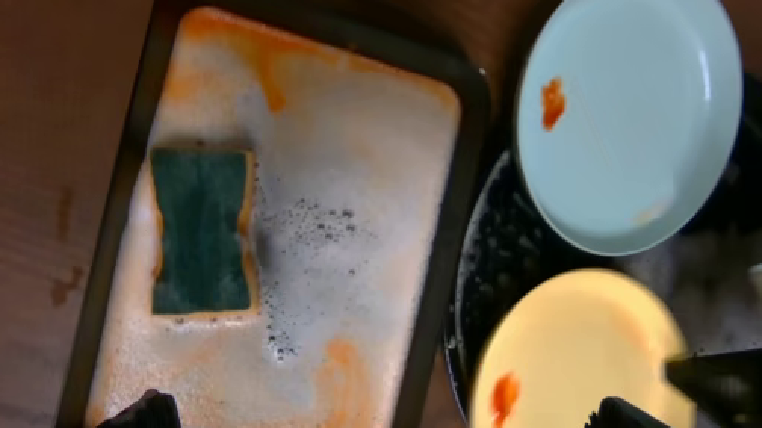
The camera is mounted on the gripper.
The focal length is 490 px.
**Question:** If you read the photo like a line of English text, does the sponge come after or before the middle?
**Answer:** before

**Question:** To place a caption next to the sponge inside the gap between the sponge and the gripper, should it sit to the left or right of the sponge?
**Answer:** right

